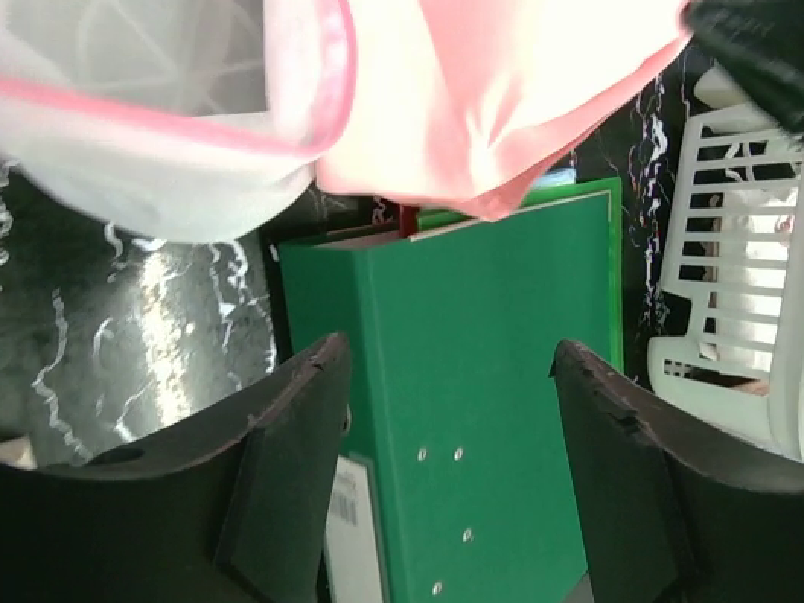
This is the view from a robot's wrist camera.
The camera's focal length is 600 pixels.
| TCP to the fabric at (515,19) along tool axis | 0.175 meters |
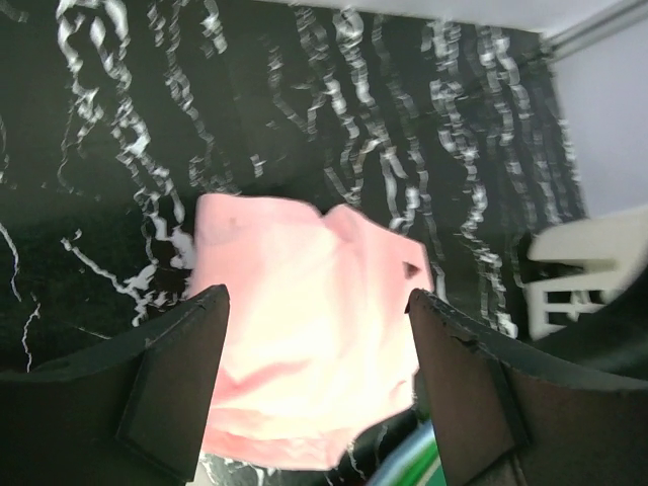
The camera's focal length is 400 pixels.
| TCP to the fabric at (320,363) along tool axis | 0.029 meters |
